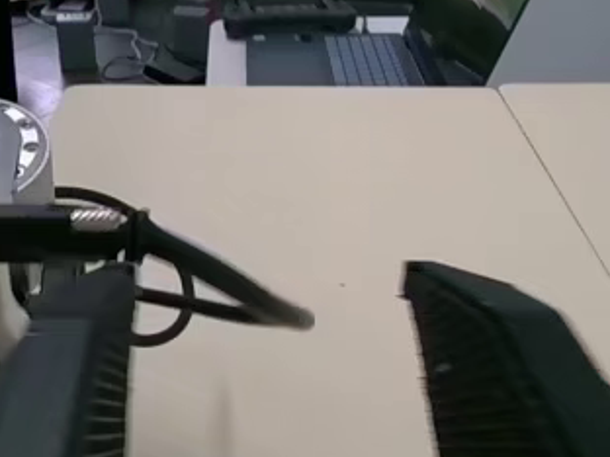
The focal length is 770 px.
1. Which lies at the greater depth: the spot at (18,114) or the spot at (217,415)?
The spot at (217,415).
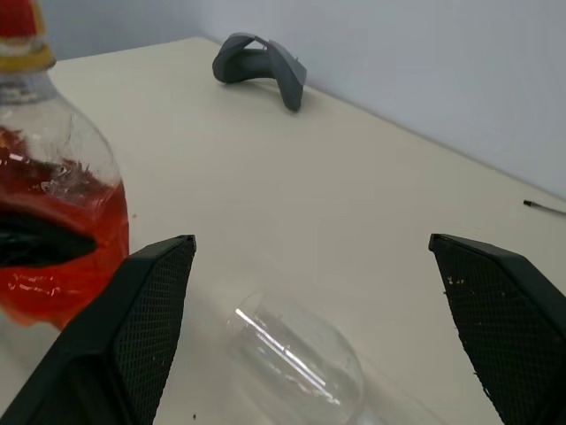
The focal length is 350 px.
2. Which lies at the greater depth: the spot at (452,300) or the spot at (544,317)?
The spot at (452,300).
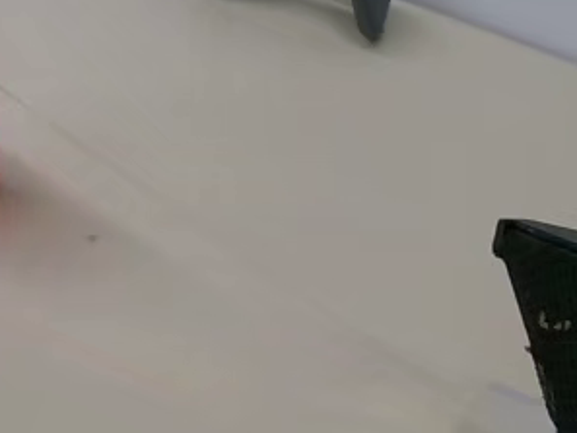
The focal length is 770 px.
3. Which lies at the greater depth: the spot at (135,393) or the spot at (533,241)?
The spot at (135,393).
